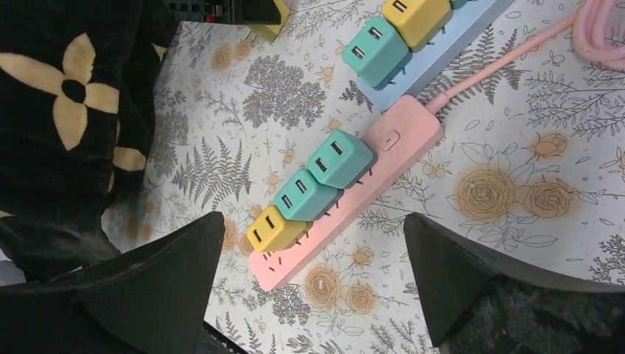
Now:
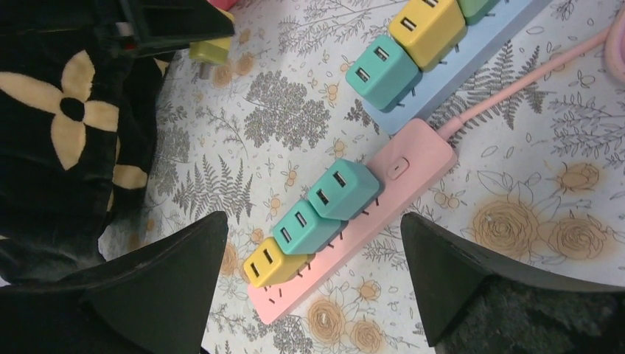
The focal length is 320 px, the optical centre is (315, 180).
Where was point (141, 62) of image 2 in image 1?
[140, 47]
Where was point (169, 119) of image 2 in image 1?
[168, 104]
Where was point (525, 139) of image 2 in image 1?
[503, 113]
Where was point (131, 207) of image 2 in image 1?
[130, 190]
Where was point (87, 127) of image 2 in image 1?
[88, 108]
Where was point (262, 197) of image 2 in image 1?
[260, 175]
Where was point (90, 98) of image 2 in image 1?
[91, 80]
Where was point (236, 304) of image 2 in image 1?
[236, 277]
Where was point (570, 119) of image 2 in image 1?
[542, 94]
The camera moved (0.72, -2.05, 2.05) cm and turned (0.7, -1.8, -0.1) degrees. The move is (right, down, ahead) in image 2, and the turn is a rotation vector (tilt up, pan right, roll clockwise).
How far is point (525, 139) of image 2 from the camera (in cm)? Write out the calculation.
In image 1: (503, 113)
Lens distortion: small
With the camera's turn undone = (503, 113) rotated by (-0.7, 1.8, 0.1) degrees = (516, 116)
Parallax in y = 116 − 139 = -23 px
Pixels from centre = 116 − 180 = -64 px
Depth = (focal length × move down − pixels from centre × move ahead) ÷ parallax = (320 × (-2.05) − (-64) × 2.05) ÷ (-23) = (-656 − (-131.2)) ÷ (-23) = -524.8 ÷ (-23) = 22.8 cm
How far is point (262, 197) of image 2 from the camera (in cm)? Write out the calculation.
In image 1: (260, 175)
Lens distortion: small
With the camera's turn undone = (260, 175) rotated by (-0.7, 1.8, 0.1) degrees = (270, 179)
Parallax in y = 179 − 197 = -18 px
Pixels from centre = 179 − 180 = -1 px
Depth = (focal length × move down − pixels from centre × move ahead) ÷ parallax = (320 × (-2.05) − (-1) × 2.05) ÷ (-18) = (-656 − (-2.05)) ÷ (-18) = -653.95 ÷ (-18) = 36.3 cm
